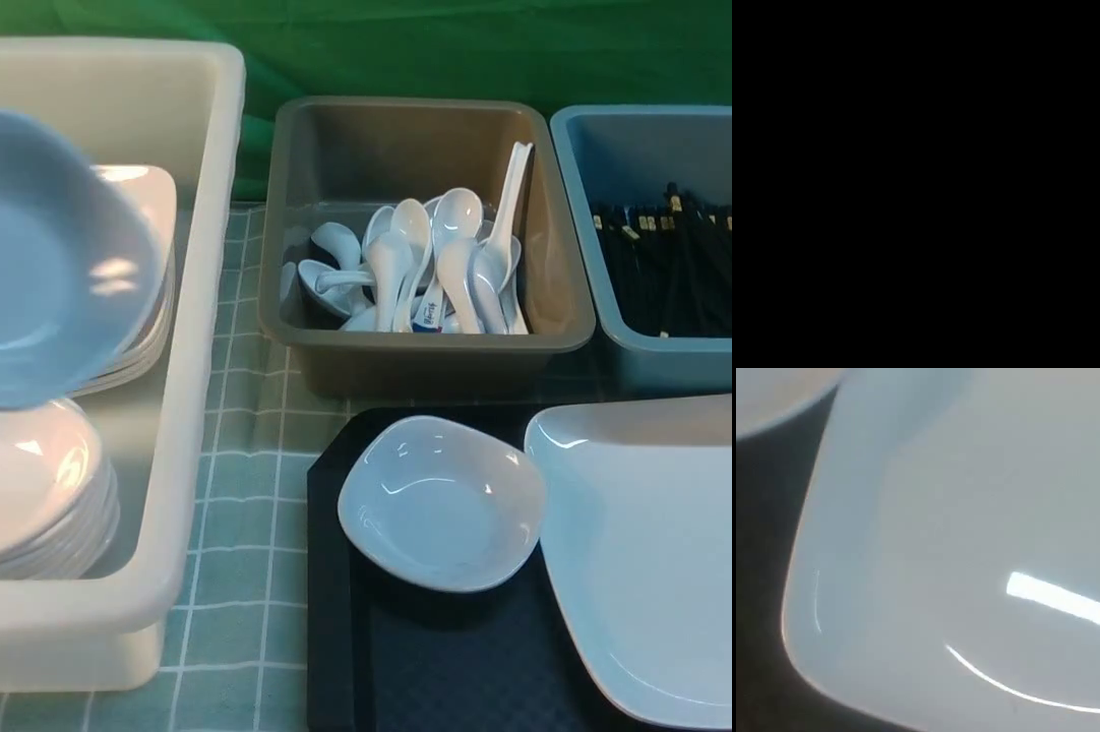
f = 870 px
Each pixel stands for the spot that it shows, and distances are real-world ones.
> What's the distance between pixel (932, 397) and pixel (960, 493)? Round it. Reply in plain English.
The distance is about 2 inches.
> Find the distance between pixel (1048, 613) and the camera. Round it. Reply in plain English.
It's 14 inches away.
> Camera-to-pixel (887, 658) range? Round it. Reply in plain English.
Looks like 14 inches.
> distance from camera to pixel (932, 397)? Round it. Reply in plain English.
Somewhere near 16 inches.
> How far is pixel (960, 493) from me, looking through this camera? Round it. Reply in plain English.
It's about 15 inches away.
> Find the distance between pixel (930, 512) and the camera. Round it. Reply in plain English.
The camera is 15 inches from pixel (930, 512).
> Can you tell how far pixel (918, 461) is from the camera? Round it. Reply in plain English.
Maybe 15 inches.
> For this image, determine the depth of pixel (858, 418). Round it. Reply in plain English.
15 inches, roughly.
